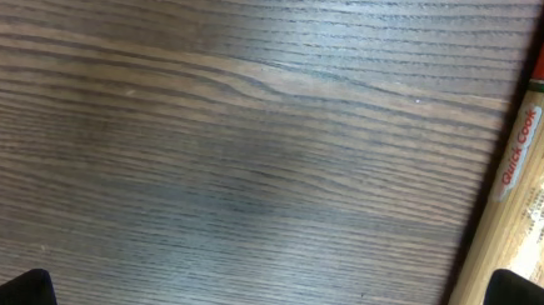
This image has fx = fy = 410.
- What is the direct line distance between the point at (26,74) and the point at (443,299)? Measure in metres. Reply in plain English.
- Going straight from the point at (26,74) to the point at (443,299) covers 0.262 metres.
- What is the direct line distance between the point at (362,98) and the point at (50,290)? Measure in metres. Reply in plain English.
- Going straight from the point at (362,98) to the point at (50,290) covers 0.162 metres.
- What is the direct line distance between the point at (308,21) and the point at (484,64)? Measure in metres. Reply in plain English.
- Going straight from the point at (308,21) to the point at (484,64) covers 0.093 metres.
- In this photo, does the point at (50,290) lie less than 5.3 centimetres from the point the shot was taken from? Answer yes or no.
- no
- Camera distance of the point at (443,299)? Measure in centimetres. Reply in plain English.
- The point at (443,299) appears at a camera distance of 24.4 centimetres.
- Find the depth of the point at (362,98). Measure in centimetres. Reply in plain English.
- Along the camera's viewing axis, the point at (362,98) is 20.9 centimetres out.
